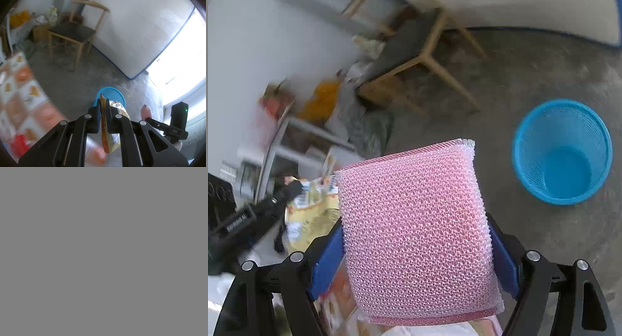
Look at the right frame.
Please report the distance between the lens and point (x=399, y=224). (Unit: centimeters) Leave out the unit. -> 9.6
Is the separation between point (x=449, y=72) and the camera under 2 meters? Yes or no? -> Yes.
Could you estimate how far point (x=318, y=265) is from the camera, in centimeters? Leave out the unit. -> 6.9
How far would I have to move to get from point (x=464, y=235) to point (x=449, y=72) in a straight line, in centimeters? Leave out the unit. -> 116.6
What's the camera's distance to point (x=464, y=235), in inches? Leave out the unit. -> 3.4
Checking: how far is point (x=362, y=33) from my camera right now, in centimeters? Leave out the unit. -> 145.2
